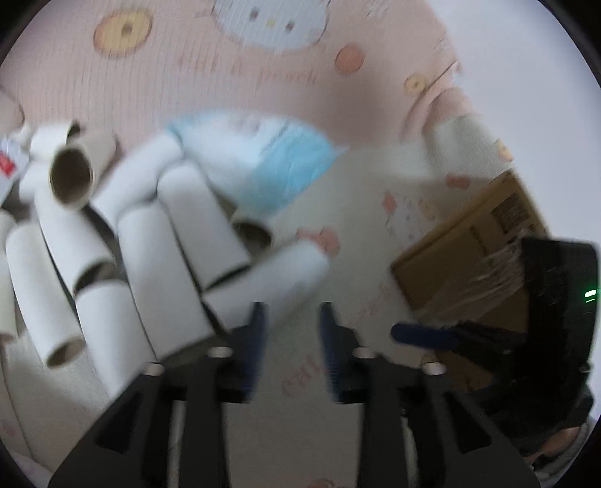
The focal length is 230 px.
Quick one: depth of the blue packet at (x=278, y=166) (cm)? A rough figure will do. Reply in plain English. The blue packet at (x=278, y=166) is at a depth of 16 centimetres.
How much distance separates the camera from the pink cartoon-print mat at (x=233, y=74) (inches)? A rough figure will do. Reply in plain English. Measured from the camera, the pink cartoon-print mat at (x=233, y=74) is 9 inches away.
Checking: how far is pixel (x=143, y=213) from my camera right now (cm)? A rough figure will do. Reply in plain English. Pixel (x=143, y=213) lies at roughly 14 centimetres from the camera.
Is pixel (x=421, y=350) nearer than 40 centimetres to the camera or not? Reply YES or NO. YES.
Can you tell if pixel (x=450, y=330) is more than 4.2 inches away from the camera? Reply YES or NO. YES.
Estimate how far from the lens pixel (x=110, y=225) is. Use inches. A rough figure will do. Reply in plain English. Pixel (x=110, y=225) is at a depth of 5 inches.
